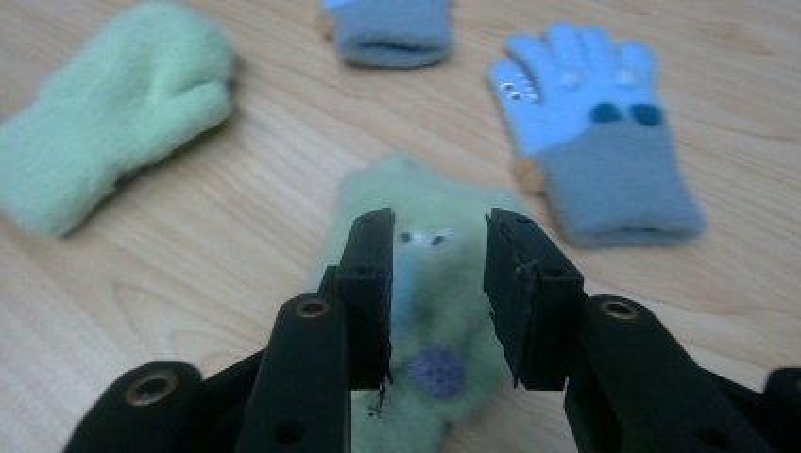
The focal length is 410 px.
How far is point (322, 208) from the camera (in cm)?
17.0
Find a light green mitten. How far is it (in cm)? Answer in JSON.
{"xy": [135, 97], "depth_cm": 16.9}
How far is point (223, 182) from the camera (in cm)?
17.5
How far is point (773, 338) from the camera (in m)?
0.15
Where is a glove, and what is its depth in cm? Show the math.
Pixel: (575, 87)
Endpoints: (515, 163), (664, 118)
Apparent size = √((664 − 515)² + (163 − 118)²) = 156 px
Real size ≈ 7.1 cm
Distance = focal length × real size / apparent size = 410 × 7.1 / 156 = 18.7 cm
